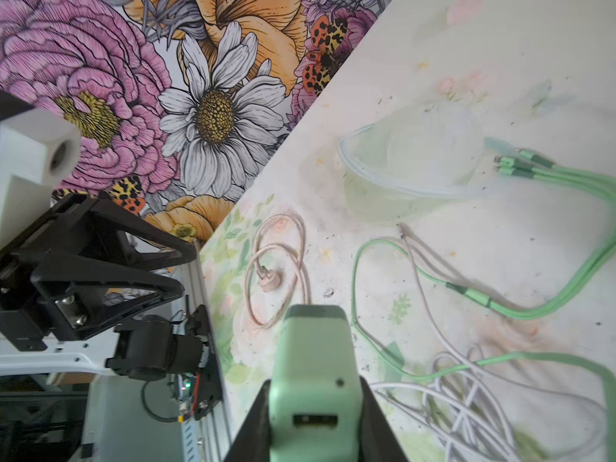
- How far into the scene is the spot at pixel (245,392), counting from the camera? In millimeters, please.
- Somewhere near 400 millimeters.
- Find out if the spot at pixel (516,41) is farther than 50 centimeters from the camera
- Nope.
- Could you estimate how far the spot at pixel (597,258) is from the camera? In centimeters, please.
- 21.0 centimeters from the camera.
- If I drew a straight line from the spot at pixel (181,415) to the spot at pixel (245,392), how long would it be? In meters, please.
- I get 0.163 meters.
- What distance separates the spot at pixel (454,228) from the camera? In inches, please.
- Its depth is about 11.6 inches.
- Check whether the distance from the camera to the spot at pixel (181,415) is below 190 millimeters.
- Nope.
